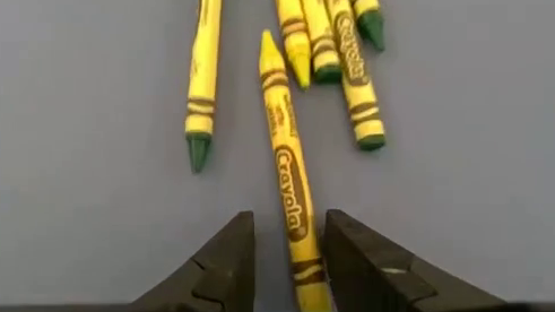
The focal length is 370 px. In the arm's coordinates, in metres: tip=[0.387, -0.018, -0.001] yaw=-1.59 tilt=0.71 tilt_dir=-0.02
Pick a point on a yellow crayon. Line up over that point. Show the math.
Yellow crayon: at (291, 172)
Where the gripper would land: (287, 234)
Offset right in the picture ≈ 0.002 m
Offset up in the picture ≈ 0.018 m
Picture right, in the arm's axes = (cos(yaw), sin(yaw)) = (cos(-1.59), sin(-1.59)) = (-0.019, -1.000)
Picture up, in the arm's axes = (-sin(yaw), cos(yaw)) = (1.000, -0.019)
Move = offset right × picture right + offset up × picture up = 0.002 × (-0.019, -1.000) + 0.018 × (1.000, -0.019) = (0.018, -0.002) m
Target = tip + move = (0.387, -0.018) + (0.018, -0.002) = (0.405, -0.020) m
Distance to move = √(0.018² + (-0.002)²) = 0.018 m
Lined up already (within 0.02 m)? 0.018 < 0.02, so yes
